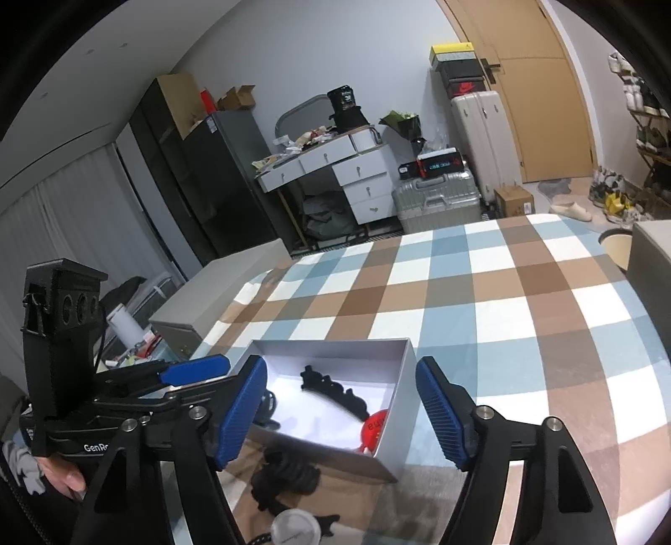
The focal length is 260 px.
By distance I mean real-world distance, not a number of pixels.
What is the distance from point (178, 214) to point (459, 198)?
2728mm

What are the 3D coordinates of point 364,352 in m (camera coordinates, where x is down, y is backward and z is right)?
(0.053, -0.220, 0.019)

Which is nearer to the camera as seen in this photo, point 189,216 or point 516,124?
point 516,124

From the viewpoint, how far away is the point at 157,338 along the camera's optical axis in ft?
2.887

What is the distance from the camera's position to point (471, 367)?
0.213m

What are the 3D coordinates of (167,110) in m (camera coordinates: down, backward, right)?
(-1.741, -1.586, -1.682)

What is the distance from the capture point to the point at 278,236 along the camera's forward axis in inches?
82.18

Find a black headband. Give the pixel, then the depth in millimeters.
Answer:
(331,388), 241 millimeters

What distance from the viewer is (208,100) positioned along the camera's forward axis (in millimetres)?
1655

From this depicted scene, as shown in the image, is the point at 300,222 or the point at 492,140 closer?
the point at 492,140

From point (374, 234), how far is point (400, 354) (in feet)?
5.489

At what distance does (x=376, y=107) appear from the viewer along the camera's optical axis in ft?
5.258

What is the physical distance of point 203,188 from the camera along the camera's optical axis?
6.527 feet

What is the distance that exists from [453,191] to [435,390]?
1.360 meters

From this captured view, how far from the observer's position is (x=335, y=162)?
5.108 ft

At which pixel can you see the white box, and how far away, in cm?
(388, 424), 14.2 cm

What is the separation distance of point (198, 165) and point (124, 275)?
1.910 metres

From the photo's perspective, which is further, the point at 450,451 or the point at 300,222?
the point at 300,222

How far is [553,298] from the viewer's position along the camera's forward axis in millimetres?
221
